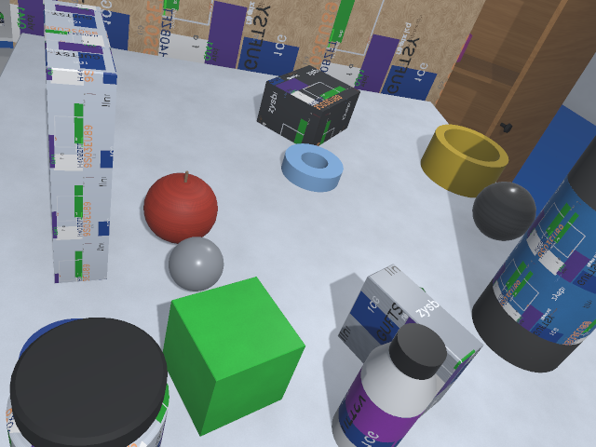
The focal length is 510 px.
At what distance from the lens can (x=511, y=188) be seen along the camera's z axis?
550 millimetres

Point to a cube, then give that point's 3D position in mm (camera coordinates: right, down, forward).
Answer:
[229, 352], at (-40, 75, 297)

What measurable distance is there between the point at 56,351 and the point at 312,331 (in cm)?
22.9

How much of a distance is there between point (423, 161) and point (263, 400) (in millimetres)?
433

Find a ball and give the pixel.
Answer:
[196, 264]

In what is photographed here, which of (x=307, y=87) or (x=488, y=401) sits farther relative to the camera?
(x=307, y=87)

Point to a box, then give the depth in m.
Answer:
[79,137], 0.307 m

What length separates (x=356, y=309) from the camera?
38.6cm

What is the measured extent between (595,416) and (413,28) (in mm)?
581

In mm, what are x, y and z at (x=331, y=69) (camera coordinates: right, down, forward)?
(53, -239, 790)

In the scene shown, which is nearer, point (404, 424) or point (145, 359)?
point (145, 359)

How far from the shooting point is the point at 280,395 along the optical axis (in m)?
0.35

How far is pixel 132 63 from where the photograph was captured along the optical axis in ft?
2.23

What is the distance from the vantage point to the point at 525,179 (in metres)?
2.65

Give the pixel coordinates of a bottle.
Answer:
(390, 389)

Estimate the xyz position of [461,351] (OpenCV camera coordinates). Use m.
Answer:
(0.108, 0.084, 0.335)

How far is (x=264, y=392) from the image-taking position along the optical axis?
329mm

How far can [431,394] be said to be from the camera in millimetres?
298

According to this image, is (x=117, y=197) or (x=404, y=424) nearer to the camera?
(x=404, y=424)

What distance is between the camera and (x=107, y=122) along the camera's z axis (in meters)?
0.31

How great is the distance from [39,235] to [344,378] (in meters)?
0.27
